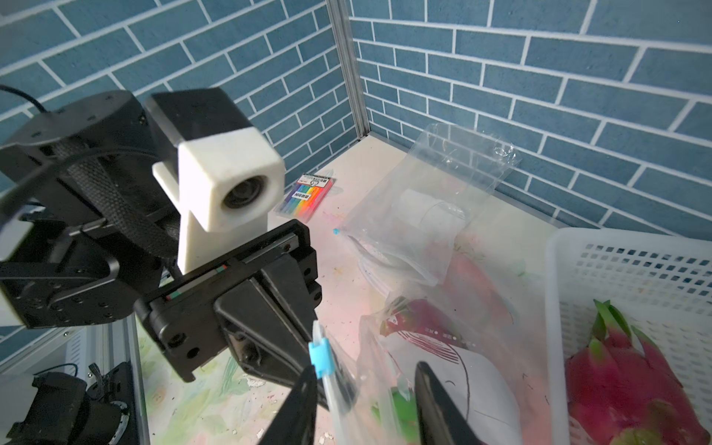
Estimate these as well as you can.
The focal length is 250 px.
Query: wrist view, fingers at the dragon fruit seen at (629,402), up or down?
Result: Shift down, then it points at the dragon fruit seen at (629,402).
Query: How far forward, along the gripper's axis, is the dragon fruit seen at (629,402) from the tips of the jaws? In cm, please.
Result: Approx. 7.6 cm.
Query: Estimate depth: the white basket seen at (643,271). In cm, please.
Result: Depth: 31.8 cm.
Query: State whether the dragon fruit seen at (629,402) appears left or right of the gripper.
Result: The answer is right.
